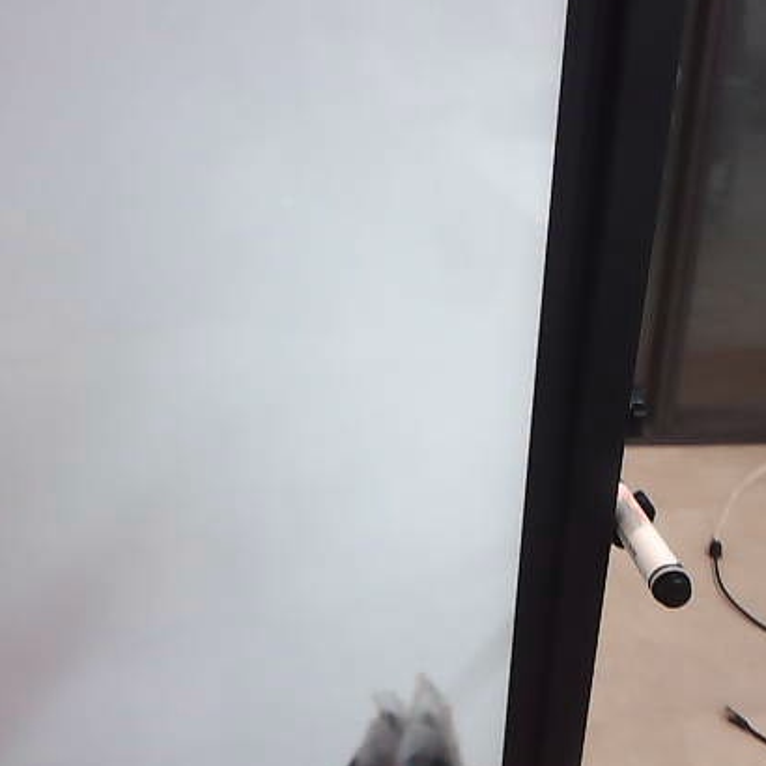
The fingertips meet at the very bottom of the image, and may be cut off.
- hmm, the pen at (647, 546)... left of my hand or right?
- Should be right.
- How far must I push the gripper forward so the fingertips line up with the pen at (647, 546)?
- 19.6 cm along the approach axis.
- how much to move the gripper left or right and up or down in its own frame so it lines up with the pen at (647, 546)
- Go 6.9 cm right and 14.3 cm down.
